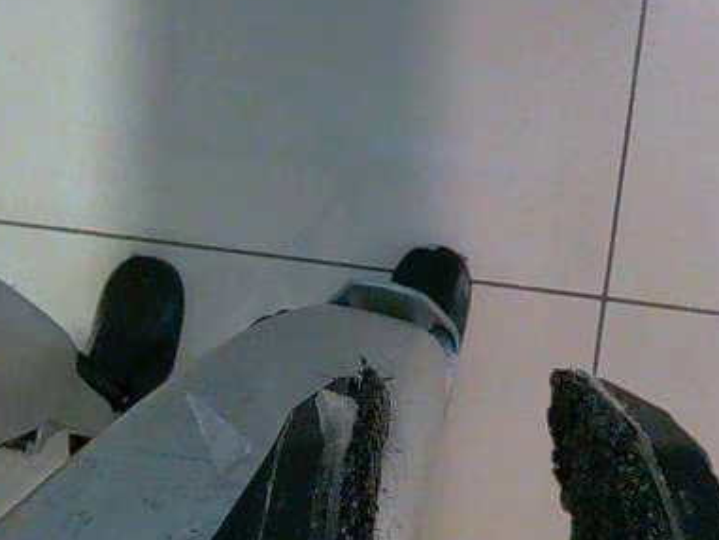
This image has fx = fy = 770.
sensor-to-spot at (59, 397) distance: 51.7 centimetres.
the spot at (614, 397) depth value: 9.8 centimetres.
distance camera to the spot at (342, 44): 64.3 centimetres.
